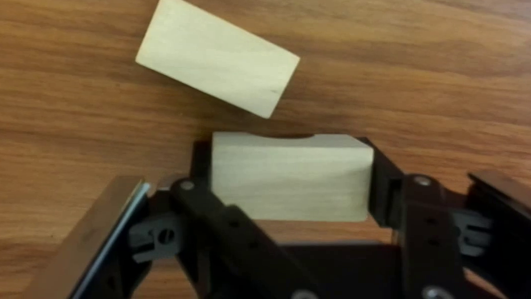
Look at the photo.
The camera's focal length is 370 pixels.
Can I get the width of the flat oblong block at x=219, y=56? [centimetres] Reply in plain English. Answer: Something like 3.0 cm.
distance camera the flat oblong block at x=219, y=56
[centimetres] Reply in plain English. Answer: 15.0 cm from the camera.
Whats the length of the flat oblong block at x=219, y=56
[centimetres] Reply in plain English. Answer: It measures roughly 6.2 cm.
